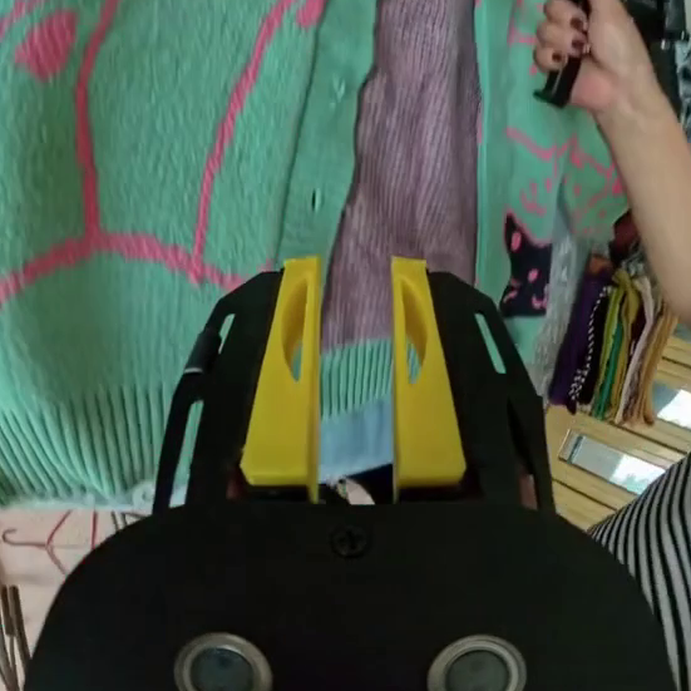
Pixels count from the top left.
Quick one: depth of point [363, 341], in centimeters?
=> 31.8 cm
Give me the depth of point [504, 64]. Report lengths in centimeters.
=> 27.9 cm
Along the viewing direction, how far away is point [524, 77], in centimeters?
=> 30.1 cm
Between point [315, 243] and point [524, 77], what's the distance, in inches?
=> 13.0 in
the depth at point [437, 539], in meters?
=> 0.054 m
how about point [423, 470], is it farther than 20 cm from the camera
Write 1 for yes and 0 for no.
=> 0
